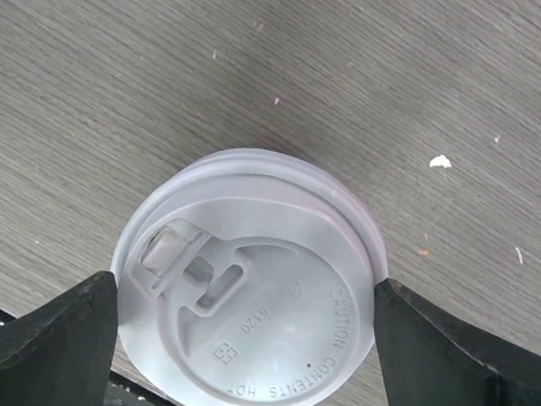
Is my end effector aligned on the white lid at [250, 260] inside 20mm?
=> yes
